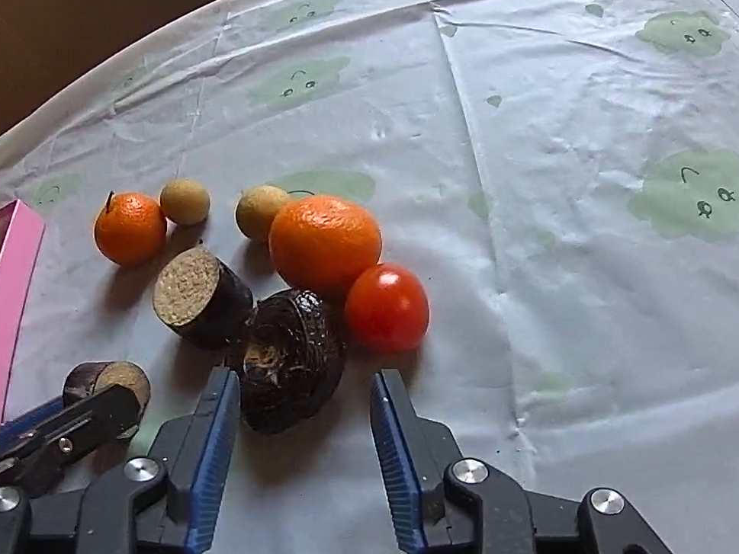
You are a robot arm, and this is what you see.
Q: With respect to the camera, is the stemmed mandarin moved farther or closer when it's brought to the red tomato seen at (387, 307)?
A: closer
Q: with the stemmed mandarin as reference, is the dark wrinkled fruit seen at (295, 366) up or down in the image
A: down
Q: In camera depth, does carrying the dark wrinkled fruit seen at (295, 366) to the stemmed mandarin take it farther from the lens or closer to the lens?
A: farther
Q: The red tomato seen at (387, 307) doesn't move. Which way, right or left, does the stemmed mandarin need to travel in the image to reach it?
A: right
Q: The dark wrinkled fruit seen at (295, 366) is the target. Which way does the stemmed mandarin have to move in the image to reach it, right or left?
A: right
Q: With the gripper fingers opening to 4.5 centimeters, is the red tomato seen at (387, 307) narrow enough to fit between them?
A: yes
